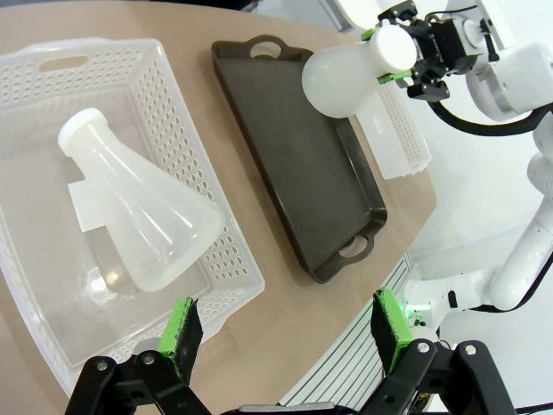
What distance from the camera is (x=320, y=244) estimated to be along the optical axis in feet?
1.660

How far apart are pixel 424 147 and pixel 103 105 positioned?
79.2 centimetres

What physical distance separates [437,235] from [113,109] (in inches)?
73.49

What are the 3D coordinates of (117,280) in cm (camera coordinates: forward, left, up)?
(28.5, 15.6, -7.2)

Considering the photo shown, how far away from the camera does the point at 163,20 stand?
404mm

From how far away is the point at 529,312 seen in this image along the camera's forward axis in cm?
135.2

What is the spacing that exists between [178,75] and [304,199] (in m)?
0.267

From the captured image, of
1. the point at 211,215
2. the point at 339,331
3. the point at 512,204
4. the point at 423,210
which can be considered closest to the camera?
the point at 211,215

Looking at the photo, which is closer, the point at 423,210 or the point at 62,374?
the point at 62,374

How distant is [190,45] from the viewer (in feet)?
1.402

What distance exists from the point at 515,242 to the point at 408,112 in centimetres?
129.5

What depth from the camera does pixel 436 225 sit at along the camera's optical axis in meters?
1.751

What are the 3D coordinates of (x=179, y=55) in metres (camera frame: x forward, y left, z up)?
(0.410, 0.137, 0.216)

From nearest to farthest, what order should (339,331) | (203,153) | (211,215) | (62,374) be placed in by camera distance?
(62,374) → (211,215) → (203,153) → (339,331)

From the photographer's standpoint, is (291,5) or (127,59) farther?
(291,5)

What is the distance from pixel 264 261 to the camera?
0.421 metres

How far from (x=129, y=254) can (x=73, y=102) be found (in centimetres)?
18.6

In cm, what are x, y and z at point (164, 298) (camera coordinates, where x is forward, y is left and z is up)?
(31.4, 11.7, -9.5)

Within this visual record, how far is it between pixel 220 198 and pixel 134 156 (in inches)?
3.59

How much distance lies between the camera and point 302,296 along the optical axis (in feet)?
1.481

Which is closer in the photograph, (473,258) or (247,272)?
(247,272)

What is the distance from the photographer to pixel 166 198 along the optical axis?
0.267 metres

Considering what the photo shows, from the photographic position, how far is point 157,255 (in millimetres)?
251
